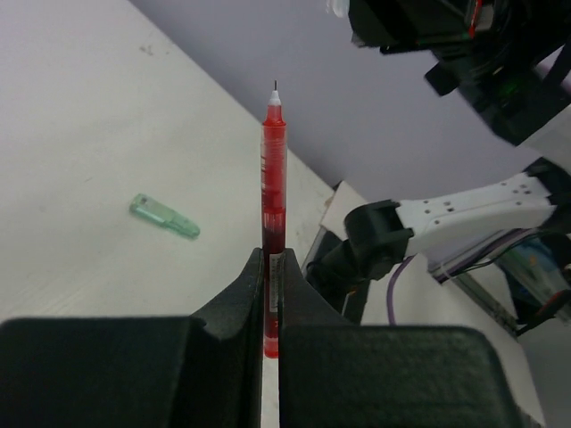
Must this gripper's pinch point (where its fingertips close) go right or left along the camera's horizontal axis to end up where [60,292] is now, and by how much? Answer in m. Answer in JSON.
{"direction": "left", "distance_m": 0.196}

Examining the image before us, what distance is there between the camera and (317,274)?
51.1cm

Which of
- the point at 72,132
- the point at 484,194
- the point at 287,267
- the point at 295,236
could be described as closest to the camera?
the point at 287,267

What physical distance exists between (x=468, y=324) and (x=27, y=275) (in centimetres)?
78.9

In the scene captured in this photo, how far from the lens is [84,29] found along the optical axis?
0.546 meters

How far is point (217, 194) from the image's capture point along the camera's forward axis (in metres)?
0.507

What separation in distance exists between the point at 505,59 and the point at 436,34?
0.121 meters

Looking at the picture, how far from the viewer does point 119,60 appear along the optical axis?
55.6 cm

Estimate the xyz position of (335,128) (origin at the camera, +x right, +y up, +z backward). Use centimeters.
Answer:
(9.4, 18.5, -73.1)

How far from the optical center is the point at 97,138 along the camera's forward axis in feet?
1.417

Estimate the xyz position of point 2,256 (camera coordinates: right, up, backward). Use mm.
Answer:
(-246, -34, -293)

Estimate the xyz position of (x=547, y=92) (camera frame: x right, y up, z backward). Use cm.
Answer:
(19.7, 9.5, -26.4)

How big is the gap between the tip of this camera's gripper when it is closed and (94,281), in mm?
255

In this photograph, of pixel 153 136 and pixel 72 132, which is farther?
pixel 153 136

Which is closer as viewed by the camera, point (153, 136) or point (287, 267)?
point (287, 267)

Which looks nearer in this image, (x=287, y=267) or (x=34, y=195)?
(x=287, y=267)

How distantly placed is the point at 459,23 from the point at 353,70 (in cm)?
54.3

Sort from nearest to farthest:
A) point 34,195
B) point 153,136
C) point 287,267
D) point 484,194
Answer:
point 287,267, point 34,195, point 484,194, point 153,136

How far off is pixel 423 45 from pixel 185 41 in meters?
0.685

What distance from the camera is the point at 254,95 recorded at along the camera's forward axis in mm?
747

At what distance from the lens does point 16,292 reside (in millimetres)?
284

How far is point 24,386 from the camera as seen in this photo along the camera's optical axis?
30mm

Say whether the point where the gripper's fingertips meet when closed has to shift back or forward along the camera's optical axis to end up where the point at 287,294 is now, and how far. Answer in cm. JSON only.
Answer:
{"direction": "back", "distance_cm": 5.1}

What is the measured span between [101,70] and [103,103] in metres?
0.077

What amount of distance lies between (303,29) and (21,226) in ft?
1.876

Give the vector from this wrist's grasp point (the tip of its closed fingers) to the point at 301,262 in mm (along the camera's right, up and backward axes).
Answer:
(24, -46, -386)

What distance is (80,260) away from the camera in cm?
33.1
